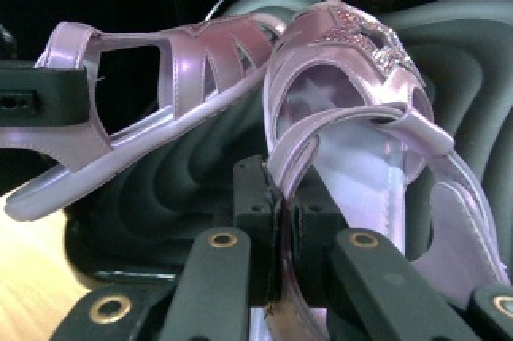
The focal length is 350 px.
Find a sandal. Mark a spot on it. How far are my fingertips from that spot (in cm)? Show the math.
Where the fingertips would meet: pixel (269, 184), depth ≈ 11.2 cm
Sandal: pixel (216, 51), depth ≈ 16.7 cm
Forward = object depth - fingertip depth = 16.7 - 11.2 = 5.5 cm
Right of the fingertips ≈ -2.1 cm
Down from the fingertips ≈ -6.1 cm
Total distance = √(forward² + right² + down²) = √(5.5² + (-2.1)² + (-6.1)²) = 8.5 cm
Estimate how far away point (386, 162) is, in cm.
13.7
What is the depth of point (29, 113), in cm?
13.9
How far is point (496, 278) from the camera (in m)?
0.094
